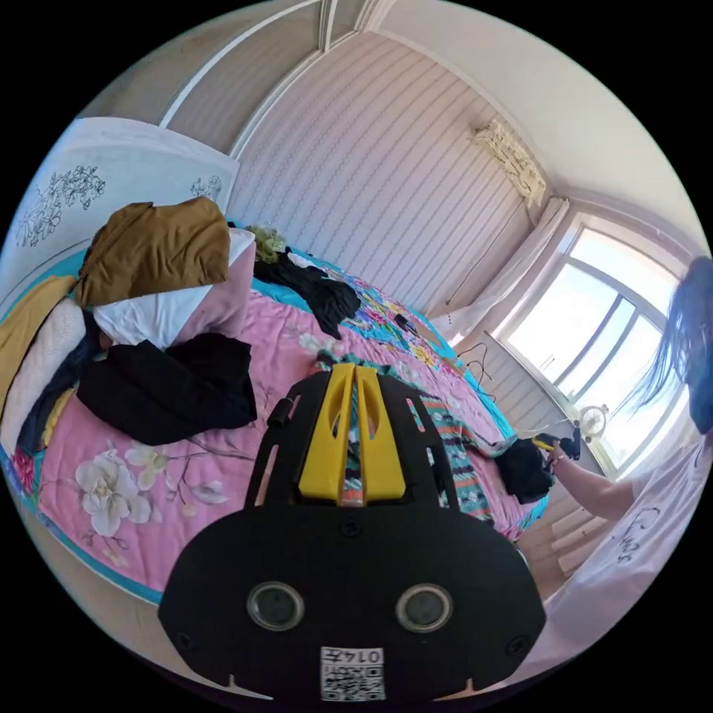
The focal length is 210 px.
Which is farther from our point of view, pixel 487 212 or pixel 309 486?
pixel 487 212

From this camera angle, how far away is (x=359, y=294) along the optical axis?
4.489 ft

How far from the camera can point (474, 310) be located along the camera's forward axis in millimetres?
1909

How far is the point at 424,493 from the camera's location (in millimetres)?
59

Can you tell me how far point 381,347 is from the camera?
0.941m

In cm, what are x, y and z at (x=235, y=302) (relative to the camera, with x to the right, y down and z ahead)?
(-26.7, -13.3, 39.0)

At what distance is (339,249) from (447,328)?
1290mm

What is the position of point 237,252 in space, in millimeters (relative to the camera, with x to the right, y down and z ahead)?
(-256, -233, 354)

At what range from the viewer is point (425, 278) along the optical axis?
1.890 metres

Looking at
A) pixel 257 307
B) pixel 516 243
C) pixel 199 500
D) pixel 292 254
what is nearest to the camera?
pixel 199 500

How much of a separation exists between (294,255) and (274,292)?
1.762 ft

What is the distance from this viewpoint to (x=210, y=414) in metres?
0.254

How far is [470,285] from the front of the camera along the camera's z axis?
6.425 feet

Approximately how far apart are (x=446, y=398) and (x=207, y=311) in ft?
3.038

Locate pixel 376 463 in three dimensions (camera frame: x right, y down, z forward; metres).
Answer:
(0.006, 0.035, 0.070)

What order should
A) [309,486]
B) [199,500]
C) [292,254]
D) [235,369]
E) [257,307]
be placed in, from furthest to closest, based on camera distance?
[292,254] → [257,307] → [235,369] → [199,500] → [309,486]

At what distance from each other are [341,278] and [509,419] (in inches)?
70.71

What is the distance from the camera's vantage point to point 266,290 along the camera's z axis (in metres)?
0.736

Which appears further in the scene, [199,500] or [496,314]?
[496,314]

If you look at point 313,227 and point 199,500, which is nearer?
point 199,500

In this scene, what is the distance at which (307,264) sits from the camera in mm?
1179

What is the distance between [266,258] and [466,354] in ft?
6.640

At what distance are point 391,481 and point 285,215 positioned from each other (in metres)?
1.837
